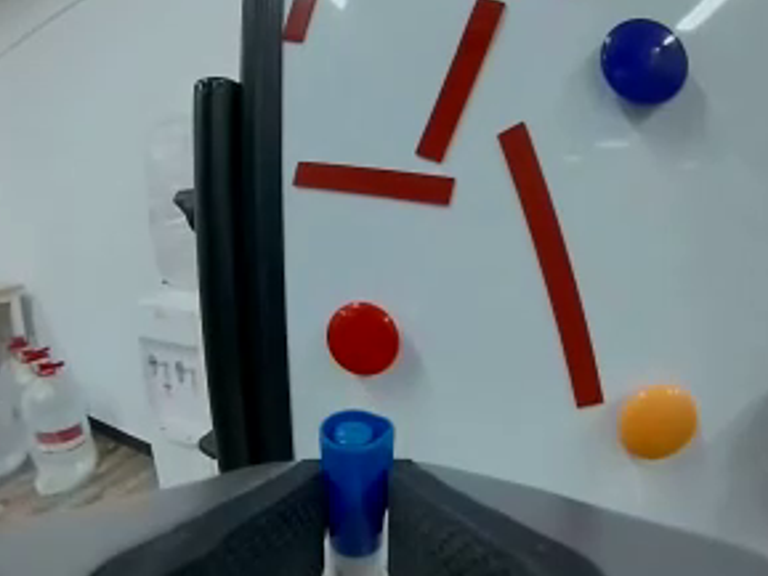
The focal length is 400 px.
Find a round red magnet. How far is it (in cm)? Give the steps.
Pixel: (362, 341)
Endpoints: (364, 303), (364, 375)
Apparent span = 375 - 303 = 72 px
Physical span ≈ 2.9 cm
Depth = focal length * physical span / apparent span = 400 * 2.9 / 72 = 16.1 cm
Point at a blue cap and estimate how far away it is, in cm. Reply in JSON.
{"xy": [354, 487], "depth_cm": 10.0}
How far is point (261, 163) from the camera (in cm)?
16.4
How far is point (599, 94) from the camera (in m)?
0.118
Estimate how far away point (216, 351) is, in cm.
17.6
